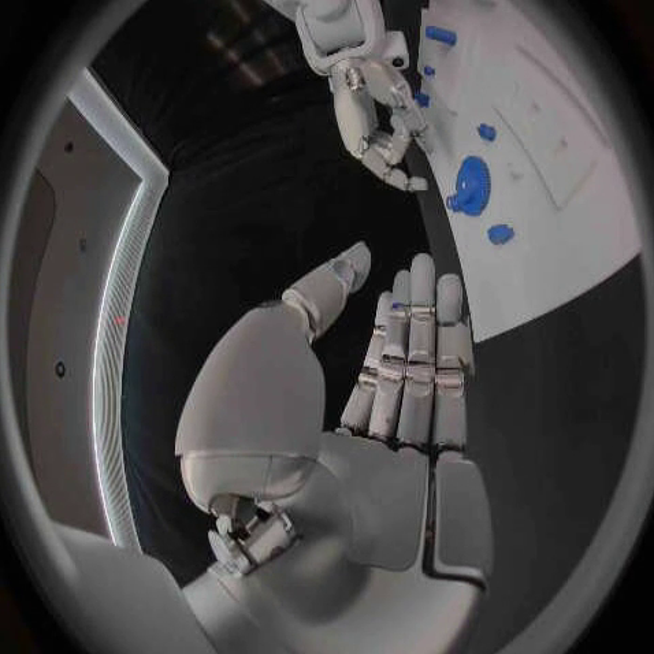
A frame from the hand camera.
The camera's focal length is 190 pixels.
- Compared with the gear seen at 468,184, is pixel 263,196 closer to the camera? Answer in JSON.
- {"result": false}
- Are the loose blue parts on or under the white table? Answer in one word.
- On
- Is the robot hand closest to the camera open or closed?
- The hand is open, with its fingers extended.
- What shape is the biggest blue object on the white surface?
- Round, with a toothed edge
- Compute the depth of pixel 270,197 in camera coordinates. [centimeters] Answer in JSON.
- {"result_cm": 79.8}
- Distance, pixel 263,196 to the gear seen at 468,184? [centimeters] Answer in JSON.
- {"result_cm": 90.6}
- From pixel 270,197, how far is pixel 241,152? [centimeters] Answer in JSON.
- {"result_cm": 54.8}
